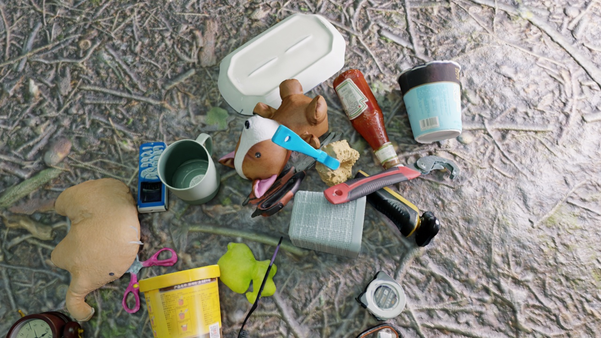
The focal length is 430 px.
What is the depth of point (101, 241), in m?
0.65
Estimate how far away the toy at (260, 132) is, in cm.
72.8
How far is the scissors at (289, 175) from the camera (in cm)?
74.4
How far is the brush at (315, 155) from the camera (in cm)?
65.6
